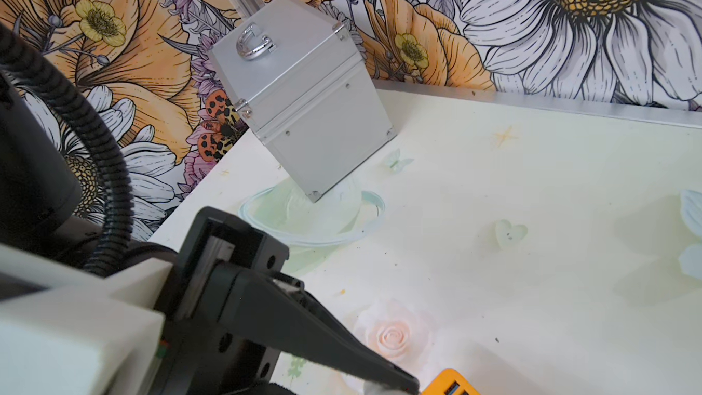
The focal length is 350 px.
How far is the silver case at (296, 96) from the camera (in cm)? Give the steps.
True size ~ 15.5 cm
Edges: (253, 132), (356, 48)
Size in pixels = sqrt((356 - 253)**2 + (132 - 48)**2) = 133 px
Depth = focal length * true size / size in pixels = 350 * 15.5 / 133 = 40.8 cm
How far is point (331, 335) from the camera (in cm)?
13.6
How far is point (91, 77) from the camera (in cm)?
56.3
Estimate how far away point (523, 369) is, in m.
0.298
